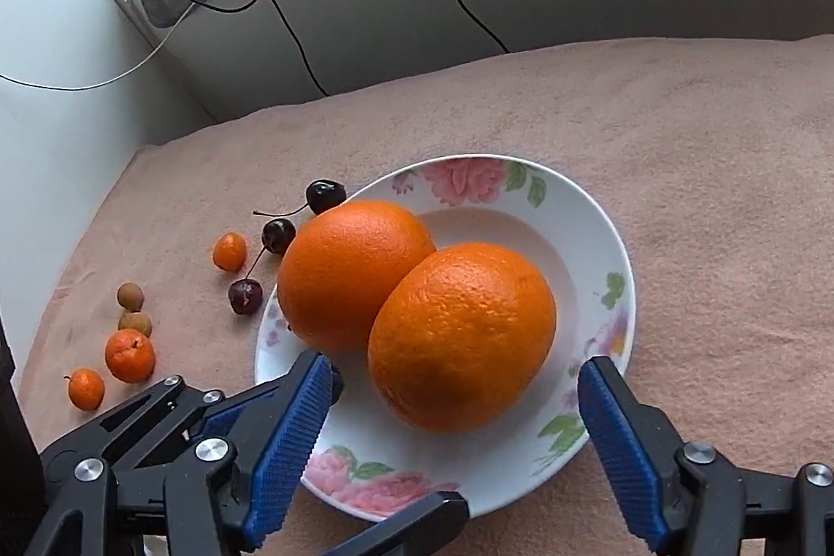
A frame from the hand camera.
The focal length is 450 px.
If the rougher orange at pixel 461,337 should be pushed toward the kumquat, do the fingers go on its left or right side in the camera image?
A) left
B) right
Answer:
B
In a NumPy image array indexed as img[row, col] with row 0 at the top, is the row index of the rougher orange at pixel 461,337 smaller than that of the kumquat?
A) no
B) yes
Answer:
A
Of the two sideways gaps around the kumquat, is the gap to the left border the larger one?
A) yes
B) no
Answer:
B
Which way does the flowered white plate at pixel 564,223 travel if it's shoved outward, away from the photo's middle, left or right?
A) right
B) left
Answer:
A
Would a person facing the camera need to reach to their right to get the flowered white plate at pixel 564,223?
A) yes
B) no
Answer:
B
Assuming identical actual sizes, which would cover more pixels: the kumquat or the rougher orange at pixel 461,337?
A) the rougher orange
B) the kumquat
Answer:
A
